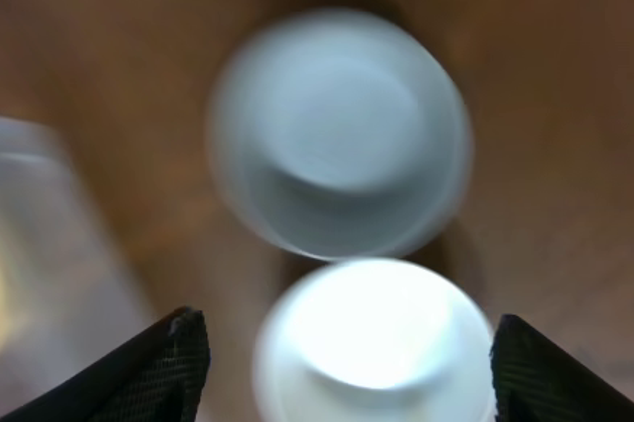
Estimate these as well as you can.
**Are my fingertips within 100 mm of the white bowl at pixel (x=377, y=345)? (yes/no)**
no

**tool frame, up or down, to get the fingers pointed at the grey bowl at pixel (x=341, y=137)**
down

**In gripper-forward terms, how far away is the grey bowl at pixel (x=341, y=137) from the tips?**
186 mm

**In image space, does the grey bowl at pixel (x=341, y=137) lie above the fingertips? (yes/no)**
yes

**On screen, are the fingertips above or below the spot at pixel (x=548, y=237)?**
below

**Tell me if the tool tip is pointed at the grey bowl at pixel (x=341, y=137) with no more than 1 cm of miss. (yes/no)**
no

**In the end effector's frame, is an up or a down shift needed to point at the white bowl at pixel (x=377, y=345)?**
down

